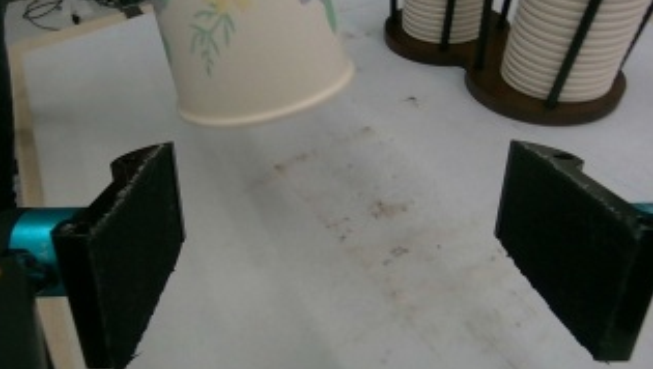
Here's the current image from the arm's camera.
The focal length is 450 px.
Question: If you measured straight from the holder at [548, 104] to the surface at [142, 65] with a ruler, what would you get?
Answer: 0.333 m

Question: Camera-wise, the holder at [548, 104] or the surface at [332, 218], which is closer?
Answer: the surface at [332, 218]

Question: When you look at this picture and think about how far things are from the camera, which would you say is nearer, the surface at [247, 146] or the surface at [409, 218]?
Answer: the surface at [409, 218]

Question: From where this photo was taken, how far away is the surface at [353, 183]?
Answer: 0.274 m

